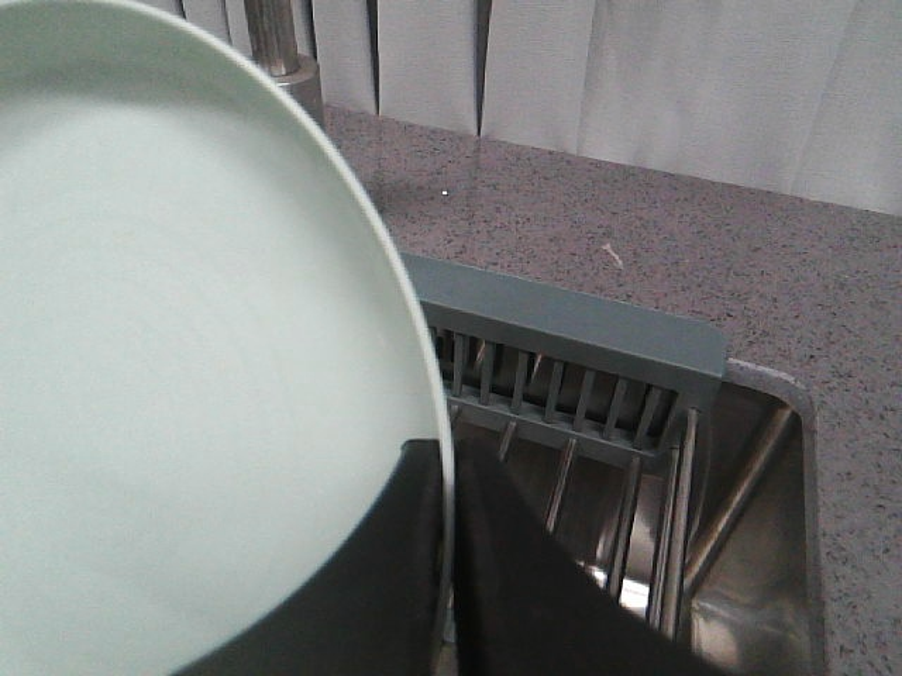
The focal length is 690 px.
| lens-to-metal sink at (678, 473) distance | 33.5 cm |
